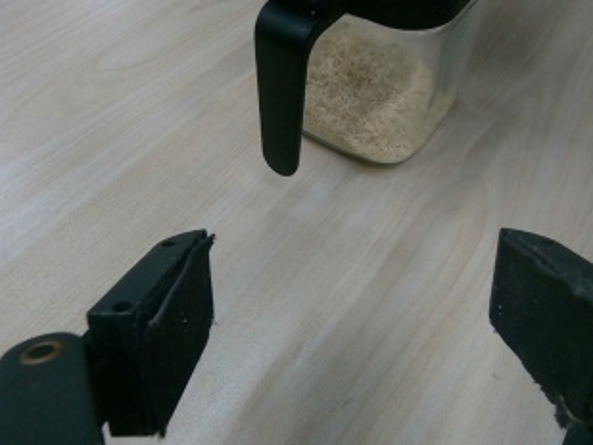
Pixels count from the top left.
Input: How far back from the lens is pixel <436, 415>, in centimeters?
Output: around 12.8 centimeters
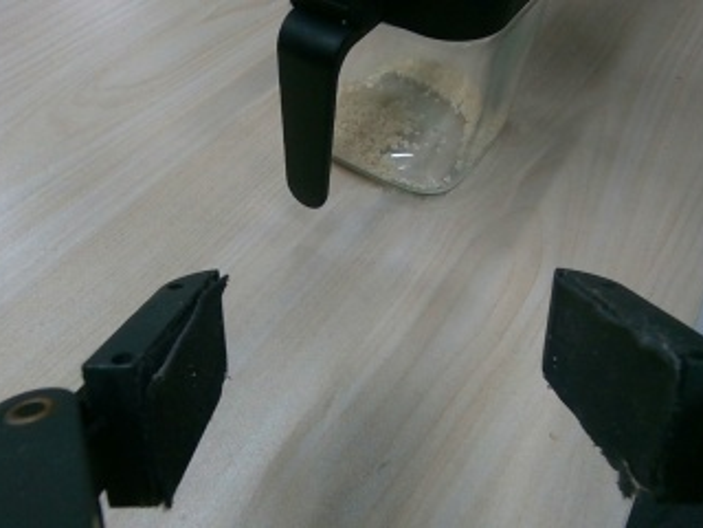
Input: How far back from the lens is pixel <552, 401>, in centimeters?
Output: around 14.3 centimeters
